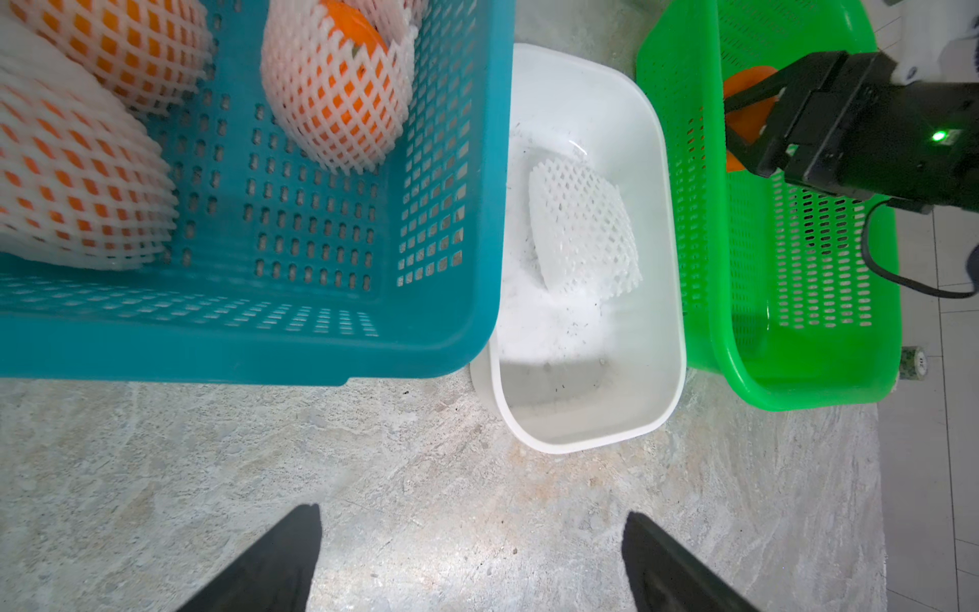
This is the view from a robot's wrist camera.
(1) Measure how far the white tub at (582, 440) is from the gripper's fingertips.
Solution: 0.137 m in a straight line.
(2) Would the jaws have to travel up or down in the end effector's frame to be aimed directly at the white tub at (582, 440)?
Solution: Shift down.
